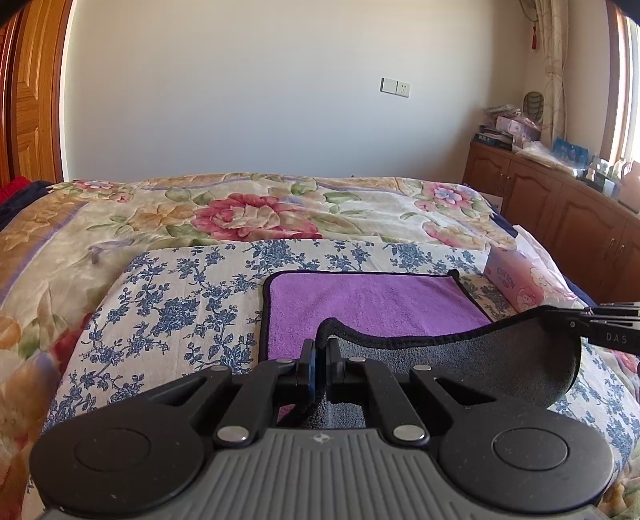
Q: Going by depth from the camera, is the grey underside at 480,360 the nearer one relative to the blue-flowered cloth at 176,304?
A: Yes.
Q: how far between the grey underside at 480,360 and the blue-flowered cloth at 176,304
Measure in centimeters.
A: Approximately 31.0 cm.
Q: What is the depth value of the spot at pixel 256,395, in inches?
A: Approximately 3.0 in.
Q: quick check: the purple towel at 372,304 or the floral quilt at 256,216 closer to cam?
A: The purple towel.
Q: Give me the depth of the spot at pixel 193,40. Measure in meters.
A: Approximately 1.023 m.
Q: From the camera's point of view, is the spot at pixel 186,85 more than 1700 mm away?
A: No.
